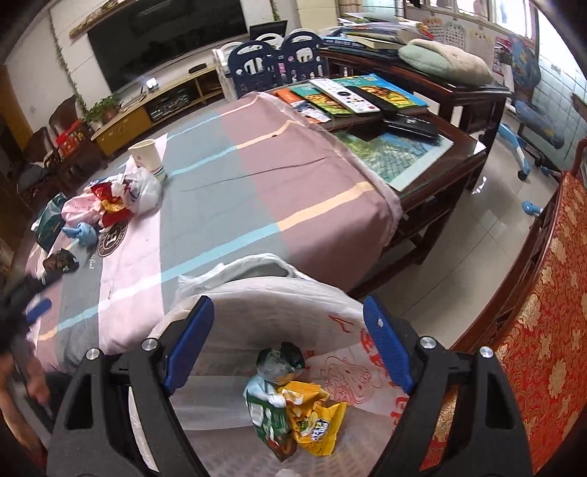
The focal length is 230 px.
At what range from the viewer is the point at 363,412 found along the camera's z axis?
0.190 metres

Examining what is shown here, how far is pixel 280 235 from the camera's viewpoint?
0.247 metres

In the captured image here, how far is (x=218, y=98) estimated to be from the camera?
1.978 m

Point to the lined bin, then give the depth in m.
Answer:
(278,293), 0.197 m

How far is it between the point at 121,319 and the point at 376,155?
1.392ft

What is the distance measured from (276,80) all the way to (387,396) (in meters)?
1.744

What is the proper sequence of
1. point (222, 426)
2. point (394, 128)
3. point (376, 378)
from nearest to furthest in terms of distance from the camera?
point (376, 378) < point (222, 426) < point (394, 128)

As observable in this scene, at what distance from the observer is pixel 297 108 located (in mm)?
391

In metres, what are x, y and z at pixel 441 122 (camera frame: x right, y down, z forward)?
(0.323, -0.248, 0.357)

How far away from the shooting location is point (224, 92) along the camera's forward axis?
5.713 ft

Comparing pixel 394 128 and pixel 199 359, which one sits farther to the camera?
pixel 394 128

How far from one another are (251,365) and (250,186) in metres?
0.261

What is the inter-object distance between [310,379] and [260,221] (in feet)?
0.813

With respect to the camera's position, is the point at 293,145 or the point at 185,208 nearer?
the point at 185,208

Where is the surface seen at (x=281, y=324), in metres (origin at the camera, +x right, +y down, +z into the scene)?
(-0.012, 0.104, 0.259)

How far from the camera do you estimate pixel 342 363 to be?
0.698 feet

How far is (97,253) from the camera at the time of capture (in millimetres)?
291

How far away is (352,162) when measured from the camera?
28.2 centimetres
